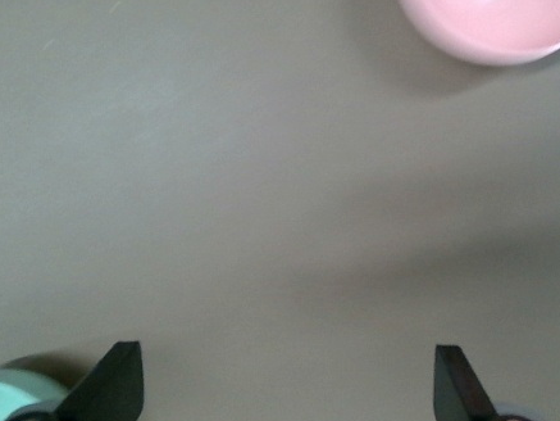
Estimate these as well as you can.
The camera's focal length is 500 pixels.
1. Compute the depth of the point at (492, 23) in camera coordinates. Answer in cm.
around 32.1 centimeters
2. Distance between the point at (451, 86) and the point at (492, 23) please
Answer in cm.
around 5.0 centimeters
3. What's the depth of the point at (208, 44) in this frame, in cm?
around 35.9 centimeters
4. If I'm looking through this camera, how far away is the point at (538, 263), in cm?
around 35.7 centimeters
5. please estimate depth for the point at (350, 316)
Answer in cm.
around 38.1 centimeters
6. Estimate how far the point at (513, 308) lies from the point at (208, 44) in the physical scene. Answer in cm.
around 30.0 centimeters
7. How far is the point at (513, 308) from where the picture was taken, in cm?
around 36.4 centimeters
